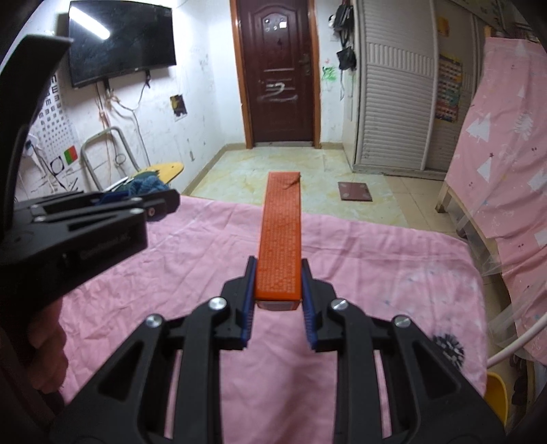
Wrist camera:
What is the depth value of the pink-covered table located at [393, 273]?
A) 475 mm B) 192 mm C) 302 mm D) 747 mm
B)

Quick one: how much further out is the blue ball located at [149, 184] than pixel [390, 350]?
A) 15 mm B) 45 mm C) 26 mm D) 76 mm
D)

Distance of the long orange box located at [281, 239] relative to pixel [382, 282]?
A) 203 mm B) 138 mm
B)

